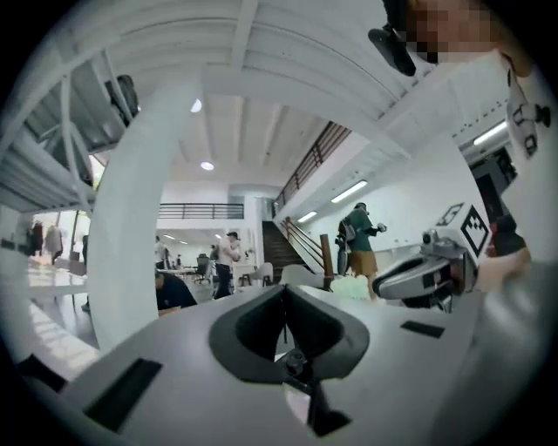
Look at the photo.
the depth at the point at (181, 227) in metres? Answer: 5.05
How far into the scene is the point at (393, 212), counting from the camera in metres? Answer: 2.40
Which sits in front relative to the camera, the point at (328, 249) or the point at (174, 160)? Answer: point at (328, 249)
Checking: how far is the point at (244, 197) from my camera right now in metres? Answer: 6.56
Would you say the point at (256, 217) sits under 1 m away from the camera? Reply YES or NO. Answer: NO.
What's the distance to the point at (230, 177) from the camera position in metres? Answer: 6.32
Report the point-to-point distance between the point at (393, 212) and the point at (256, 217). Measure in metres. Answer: 2.96
